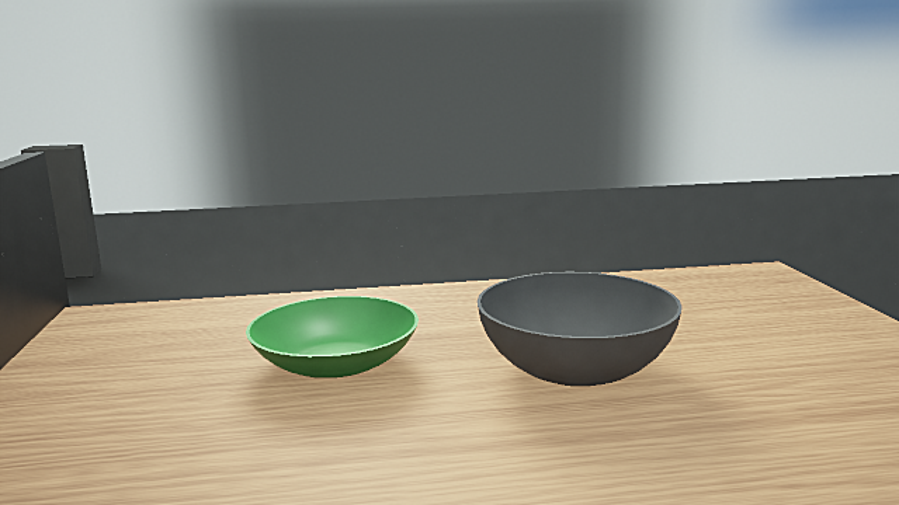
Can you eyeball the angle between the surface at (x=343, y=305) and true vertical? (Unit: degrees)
30

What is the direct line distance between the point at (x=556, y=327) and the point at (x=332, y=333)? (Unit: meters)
0.215

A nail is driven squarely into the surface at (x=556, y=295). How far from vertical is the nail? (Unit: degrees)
67

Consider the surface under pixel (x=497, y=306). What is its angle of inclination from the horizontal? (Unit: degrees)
69

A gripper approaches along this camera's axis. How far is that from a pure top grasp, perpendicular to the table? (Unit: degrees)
75

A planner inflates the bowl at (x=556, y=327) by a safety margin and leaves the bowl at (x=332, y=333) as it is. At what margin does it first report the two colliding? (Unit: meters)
0.056

